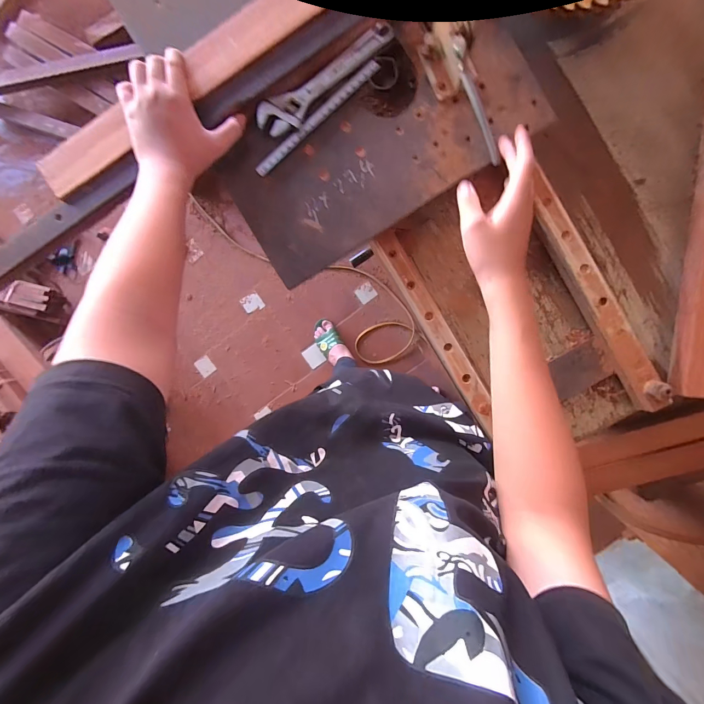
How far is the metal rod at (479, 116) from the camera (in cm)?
39.7
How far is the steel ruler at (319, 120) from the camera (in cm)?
44.1
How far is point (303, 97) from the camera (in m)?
0.43
